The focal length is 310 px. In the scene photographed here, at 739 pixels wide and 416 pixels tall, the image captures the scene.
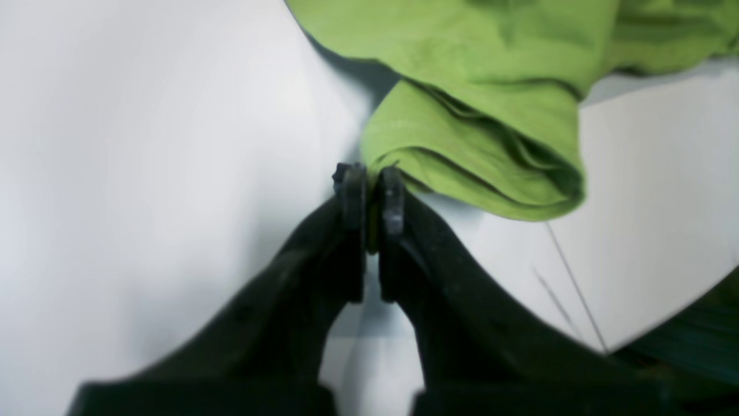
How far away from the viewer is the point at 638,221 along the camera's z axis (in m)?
0.226

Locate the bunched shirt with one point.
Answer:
[480,162]

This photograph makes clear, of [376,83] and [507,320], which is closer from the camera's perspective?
[507,320]

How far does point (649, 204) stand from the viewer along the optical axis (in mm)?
227

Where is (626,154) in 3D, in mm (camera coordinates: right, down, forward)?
(183, -42, 228)

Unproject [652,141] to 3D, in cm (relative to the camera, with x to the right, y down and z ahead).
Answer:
(20.6, -5.2, 23.0)

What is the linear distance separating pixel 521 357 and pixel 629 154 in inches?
9.85

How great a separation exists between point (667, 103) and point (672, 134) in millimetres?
24

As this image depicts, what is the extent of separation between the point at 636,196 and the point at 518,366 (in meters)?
0.248

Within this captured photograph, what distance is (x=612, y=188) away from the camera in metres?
0.225

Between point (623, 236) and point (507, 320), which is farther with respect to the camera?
point (623, 236)

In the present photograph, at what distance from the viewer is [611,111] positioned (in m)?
0.228

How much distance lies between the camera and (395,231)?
0.281ft

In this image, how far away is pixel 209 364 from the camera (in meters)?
0.051

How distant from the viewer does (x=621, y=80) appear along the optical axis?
23.0 centimetres

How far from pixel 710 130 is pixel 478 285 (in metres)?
0.298

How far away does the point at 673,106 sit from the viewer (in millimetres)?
233
